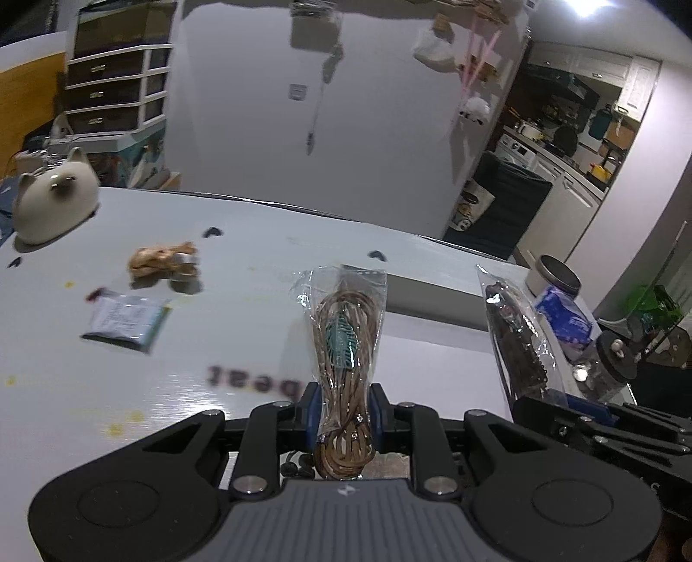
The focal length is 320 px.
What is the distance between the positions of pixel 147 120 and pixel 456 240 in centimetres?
128.2

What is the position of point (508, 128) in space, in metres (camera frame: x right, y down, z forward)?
(1.532, -1.728, 2.367)

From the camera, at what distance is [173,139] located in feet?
3.11

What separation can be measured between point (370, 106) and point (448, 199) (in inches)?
18.38

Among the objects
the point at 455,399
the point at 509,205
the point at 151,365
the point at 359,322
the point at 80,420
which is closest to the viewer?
the point at 359,322

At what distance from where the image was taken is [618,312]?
1.37 m

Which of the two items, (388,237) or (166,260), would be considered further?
(388,237)

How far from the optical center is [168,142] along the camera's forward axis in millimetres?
951

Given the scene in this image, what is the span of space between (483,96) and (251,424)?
1161 millimetres

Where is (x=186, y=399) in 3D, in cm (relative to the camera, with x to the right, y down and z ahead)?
(-14.7, 8.0, 26.8)

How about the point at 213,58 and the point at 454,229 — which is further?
the point at 454,229

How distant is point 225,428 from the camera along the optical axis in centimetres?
8.8

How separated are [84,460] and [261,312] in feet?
0.83

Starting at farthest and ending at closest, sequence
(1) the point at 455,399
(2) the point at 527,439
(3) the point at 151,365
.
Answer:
(1) the point at 455,399 > (3) the point at 151,365 > (2) the point at 527,439

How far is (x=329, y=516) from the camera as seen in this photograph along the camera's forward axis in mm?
50

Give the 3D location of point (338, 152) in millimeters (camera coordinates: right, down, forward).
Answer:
(-22, -558, 1020)

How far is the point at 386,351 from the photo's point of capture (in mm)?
366

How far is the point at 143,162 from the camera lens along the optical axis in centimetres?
84.0

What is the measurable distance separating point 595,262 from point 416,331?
5.691ft

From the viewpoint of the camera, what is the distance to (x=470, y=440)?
0.08m

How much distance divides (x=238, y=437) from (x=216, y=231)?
432 mm

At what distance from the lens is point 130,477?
52mm

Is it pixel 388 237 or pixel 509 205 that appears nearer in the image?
pixel 388 237
